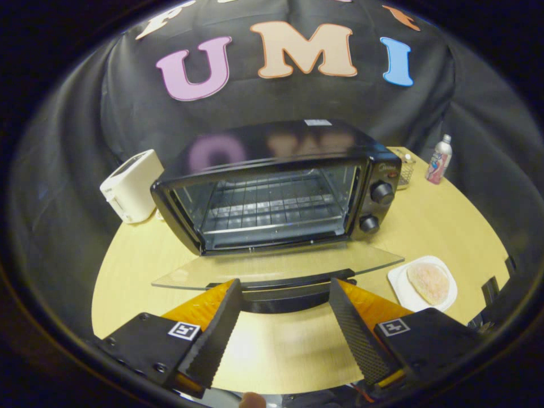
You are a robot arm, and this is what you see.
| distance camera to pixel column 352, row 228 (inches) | 11.2 |
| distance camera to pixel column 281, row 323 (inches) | 8.7 |
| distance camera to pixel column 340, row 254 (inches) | 11.9 |
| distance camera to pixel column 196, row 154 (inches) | 10.3 |
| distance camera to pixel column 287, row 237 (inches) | 12.0 |
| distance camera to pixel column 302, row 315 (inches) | 8.9 |
